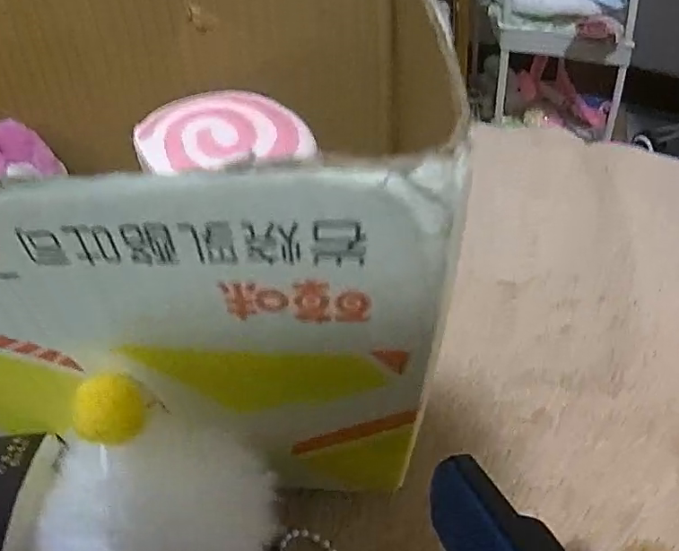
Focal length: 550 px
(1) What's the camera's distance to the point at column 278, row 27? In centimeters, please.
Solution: roughly 19.2 centimeters
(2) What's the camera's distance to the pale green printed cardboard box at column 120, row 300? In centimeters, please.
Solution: roughly 9.1 centimeters
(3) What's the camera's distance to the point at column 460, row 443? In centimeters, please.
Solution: roughly 16.4 centimeters
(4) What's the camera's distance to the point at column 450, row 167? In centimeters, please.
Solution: roughly 7.2 centimeters
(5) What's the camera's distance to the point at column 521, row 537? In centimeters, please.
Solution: roughly 8.1 centimeters
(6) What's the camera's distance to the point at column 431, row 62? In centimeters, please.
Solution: roughly 11.0 centimeters
